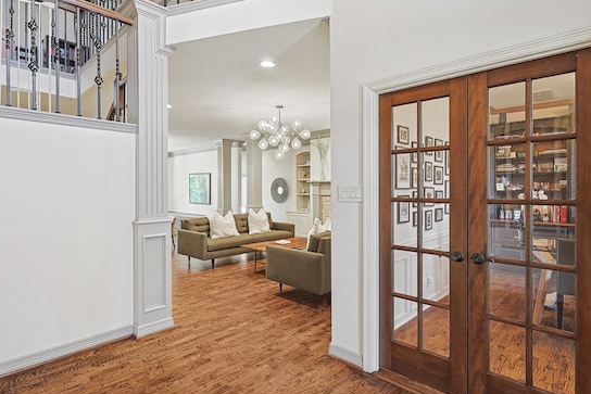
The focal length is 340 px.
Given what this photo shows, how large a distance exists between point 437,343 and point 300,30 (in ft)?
8.38

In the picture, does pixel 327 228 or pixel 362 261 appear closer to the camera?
pixel 362 261

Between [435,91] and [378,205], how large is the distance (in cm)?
83

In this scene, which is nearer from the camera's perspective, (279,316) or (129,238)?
(129,238)

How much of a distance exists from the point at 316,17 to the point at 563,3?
1543 millimetres

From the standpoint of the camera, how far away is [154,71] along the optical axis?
3.05 meters

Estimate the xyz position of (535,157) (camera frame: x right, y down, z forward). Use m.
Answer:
(1.28, -0.21, 1.84)

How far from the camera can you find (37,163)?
2.47m

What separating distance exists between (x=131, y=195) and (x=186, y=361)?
146cm

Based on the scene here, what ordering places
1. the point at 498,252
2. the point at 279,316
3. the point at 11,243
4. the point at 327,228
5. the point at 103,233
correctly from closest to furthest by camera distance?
1. the point at 498,252
2. the point at 11,243
3. the point at 103,233
4. the point at 279,316
5. the point at 327,228

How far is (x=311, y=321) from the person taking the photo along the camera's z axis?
3402 millimetres

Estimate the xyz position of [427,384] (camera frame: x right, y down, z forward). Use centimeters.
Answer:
(86, 122, 227)

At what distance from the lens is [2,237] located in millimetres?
2333

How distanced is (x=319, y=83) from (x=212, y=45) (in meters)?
1.57

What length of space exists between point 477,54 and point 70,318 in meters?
3.40

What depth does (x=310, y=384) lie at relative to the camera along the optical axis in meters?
2.32

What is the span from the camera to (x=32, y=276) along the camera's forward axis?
2460 mm

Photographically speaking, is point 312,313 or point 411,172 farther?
point 312,313

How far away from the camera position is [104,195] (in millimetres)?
2813

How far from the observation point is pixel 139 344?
2.86m

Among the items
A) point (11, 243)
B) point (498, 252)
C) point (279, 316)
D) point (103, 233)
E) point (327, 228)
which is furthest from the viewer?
point (327, 228)

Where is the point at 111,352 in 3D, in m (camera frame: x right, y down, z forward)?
(-1.48, 1.24, 2.72)

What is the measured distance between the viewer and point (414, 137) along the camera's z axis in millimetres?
2286
